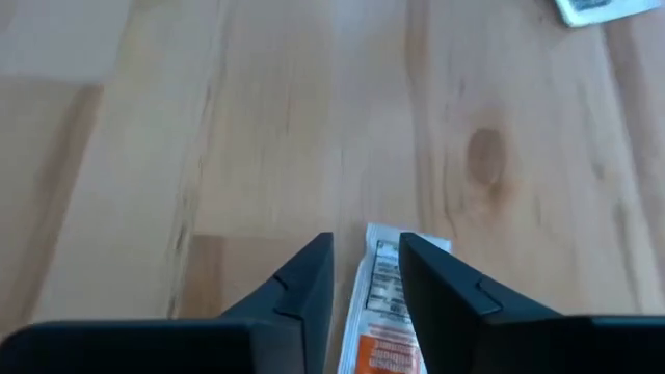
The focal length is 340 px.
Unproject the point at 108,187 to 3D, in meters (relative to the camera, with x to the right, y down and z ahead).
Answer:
(-0.083, 0.000, 0.121)

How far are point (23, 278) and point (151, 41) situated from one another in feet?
0.328

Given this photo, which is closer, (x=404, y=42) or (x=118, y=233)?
(x=118, y=233)

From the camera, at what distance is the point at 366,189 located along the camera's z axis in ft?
0.426

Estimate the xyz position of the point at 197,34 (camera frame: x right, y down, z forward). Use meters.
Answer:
(-0.060, -0.066, 0.144)

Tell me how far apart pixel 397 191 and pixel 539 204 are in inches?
2.29

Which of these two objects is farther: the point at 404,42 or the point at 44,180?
the point at 404,42

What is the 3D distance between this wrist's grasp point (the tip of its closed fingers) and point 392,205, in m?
0.025

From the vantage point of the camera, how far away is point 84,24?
140 mm

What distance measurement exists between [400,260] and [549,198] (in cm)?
7.6

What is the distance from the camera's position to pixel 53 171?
0.121 meters

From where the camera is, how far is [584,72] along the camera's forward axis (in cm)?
15.7

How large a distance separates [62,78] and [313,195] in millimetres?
110

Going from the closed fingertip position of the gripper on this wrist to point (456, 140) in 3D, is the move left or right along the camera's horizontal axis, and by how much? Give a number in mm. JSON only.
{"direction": "right", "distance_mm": 39}

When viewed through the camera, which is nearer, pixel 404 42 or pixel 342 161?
pixel 342 161

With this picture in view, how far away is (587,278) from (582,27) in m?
0.123

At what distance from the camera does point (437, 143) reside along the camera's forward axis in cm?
13.9

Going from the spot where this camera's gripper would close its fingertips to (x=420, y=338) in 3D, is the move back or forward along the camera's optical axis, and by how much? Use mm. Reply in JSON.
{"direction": "back", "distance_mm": 22}

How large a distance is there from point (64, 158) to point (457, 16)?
0.177 metres

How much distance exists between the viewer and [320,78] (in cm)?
14.3

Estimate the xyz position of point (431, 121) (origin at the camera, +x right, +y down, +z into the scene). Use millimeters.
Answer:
(39, -28, 142)

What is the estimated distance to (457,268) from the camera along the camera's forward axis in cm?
7.8

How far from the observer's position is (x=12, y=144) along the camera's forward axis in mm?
123

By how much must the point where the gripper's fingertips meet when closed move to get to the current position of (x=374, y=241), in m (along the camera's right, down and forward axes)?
(0.003, 0.001, 0.014)

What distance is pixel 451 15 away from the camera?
0.526 feet
